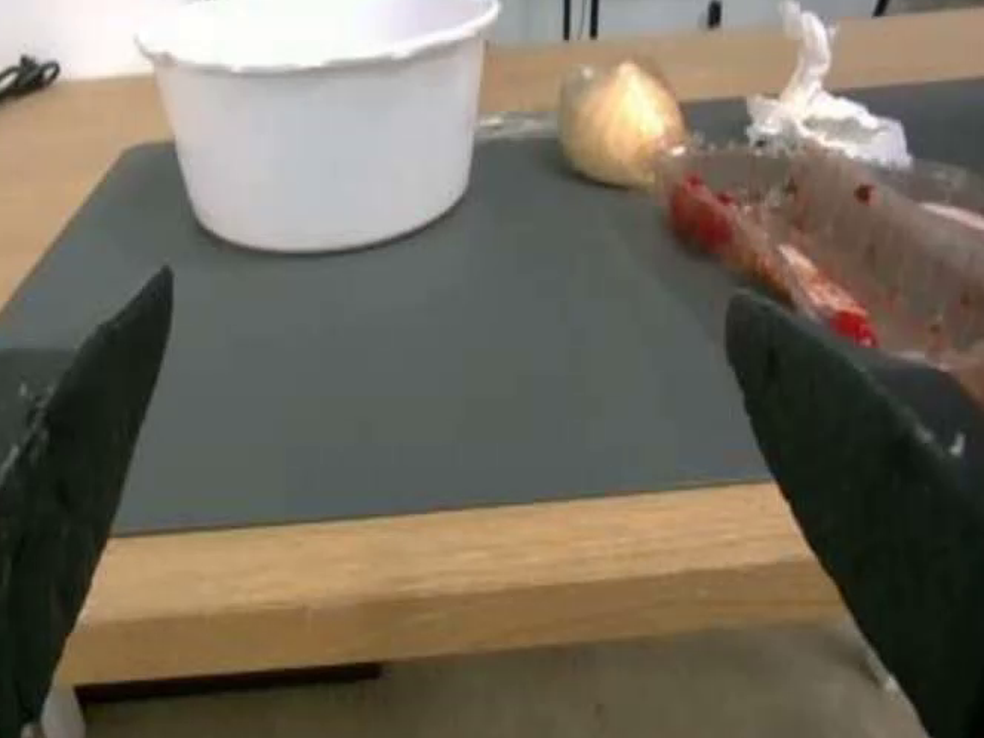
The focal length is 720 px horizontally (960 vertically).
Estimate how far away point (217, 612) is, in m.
0.25
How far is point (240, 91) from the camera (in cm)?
38.8
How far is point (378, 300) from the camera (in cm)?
39.4
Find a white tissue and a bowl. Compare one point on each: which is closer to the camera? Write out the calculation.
White tissue: pixel (808, 114), depth ≈ 50.3 cm
Bowl: pixel (319, 100), depth ≈ 39.0 cm
Comparison: 39.0 < 50.3
Answer: bowl
